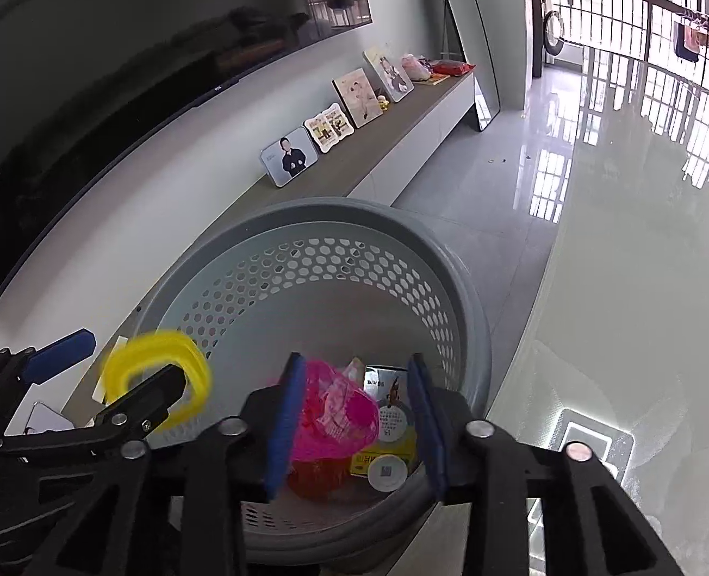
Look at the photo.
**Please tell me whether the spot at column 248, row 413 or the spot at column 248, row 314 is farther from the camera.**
spot at column 248, row 314

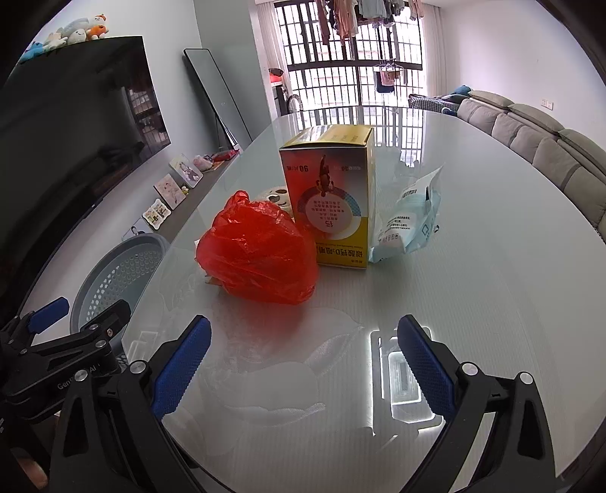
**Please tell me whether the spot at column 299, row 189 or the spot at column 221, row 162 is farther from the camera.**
spot at column 221, row 162

